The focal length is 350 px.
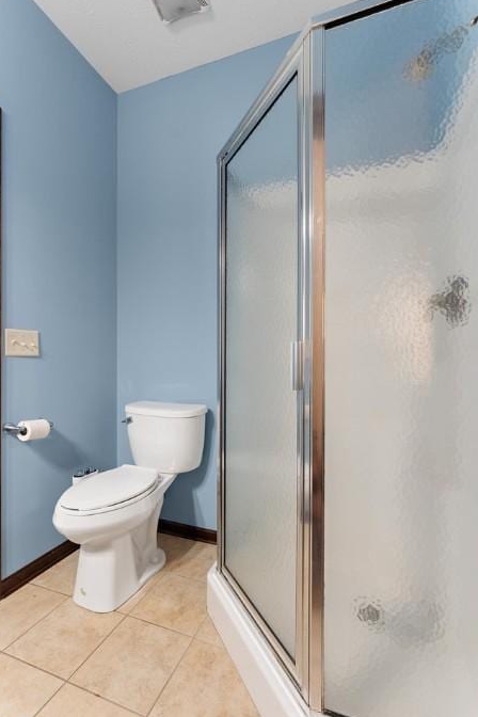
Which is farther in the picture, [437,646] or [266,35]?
[266,35]

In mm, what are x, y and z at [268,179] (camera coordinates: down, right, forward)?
(-551, 89, 1099)

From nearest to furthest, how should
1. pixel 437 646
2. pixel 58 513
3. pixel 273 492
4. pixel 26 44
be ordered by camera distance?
pixel 437 646 < pixel 273 492 < pixel 58 513 < pixel 26 44

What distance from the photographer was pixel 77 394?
1.75m

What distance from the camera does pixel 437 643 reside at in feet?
2.50

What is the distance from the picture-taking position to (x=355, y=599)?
32.3 inches

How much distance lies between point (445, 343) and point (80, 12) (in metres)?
2.04

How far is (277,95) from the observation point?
1029 millimetres

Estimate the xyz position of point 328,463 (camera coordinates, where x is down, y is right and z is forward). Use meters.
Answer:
(0.25, 0.21, 0.84)

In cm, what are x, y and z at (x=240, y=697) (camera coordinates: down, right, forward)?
(95, 0, 98)

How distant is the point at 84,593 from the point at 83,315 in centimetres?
123

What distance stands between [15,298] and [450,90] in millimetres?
1553

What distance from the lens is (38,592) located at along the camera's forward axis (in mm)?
1394

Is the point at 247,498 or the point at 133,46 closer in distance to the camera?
the point at 247,498

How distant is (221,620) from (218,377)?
0.84 metres

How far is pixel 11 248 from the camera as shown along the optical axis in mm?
1411

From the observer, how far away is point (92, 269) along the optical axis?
1.85 metres

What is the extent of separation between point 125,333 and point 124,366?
19 centimetres

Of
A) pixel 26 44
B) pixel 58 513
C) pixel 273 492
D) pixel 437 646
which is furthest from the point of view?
pixel 26 44

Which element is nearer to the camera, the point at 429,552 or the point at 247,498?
the point at 429,552

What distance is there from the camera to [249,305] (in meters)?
1.21

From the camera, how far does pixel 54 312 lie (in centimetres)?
163

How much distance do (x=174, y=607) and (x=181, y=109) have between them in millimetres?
2353
